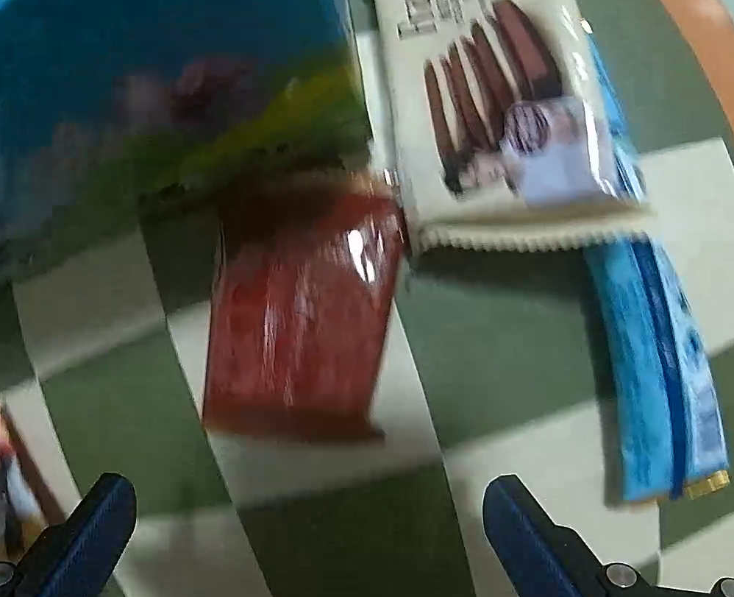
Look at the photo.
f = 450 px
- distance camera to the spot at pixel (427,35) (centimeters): 12.2
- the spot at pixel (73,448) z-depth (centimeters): 16.0
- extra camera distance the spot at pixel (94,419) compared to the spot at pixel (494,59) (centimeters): 4.8
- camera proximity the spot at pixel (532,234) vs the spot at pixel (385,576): spot at pixel (532,234)
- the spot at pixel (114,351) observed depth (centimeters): 15.8
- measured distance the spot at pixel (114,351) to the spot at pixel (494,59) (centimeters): 16.7
